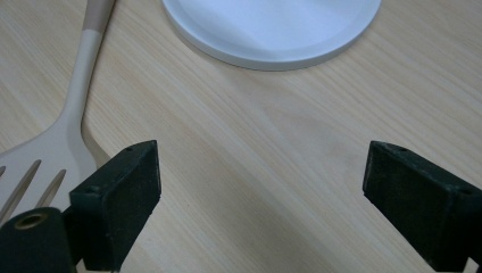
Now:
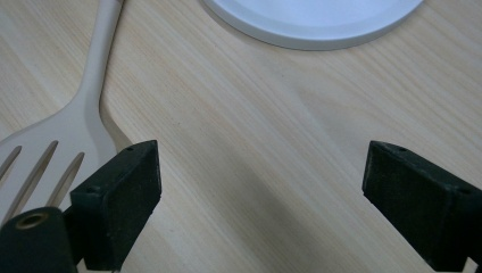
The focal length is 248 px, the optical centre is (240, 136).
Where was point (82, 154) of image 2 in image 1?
[64, 171]
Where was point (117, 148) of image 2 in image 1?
[97, 164]
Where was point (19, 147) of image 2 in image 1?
[3, 167]
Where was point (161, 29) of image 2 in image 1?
[139, 55]
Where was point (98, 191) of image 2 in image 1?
on the gripper
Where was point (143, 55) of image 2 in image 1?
[123, 79]
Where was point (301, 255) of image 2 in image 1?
[270, 256]
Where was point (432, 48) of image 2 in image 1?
[379, 66]
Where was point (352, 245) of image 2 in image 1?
[317, 244]
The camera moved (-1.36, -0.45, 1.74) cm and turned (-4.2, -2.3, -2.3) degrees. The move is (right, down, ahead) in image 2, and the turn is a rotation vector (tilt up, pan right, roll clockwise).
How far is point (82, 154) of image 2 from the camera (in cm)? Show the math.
Match in image 1: (64, 171)
Lens distortion: small
Without the rotation = (64, 171) rotated by (4.2, 2.3, 2.3) degrees = (79, 145)
Parallax in y = 145 - 154 = -9 px, too small to triangulate
Estimated depth ≈ 16.2 cm
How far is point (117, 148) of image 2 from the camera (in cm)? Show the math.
Match in image 1: (97, 164)
Lens distortion: small
Without the rotation = (97, 164) rotated by (4.2, 2.3, 2.3) degrees = (110, 140)
Parallax in y = 140 - 148 = -8 px, too small to triangulate
Estimated depth ≈ 16.8 cm
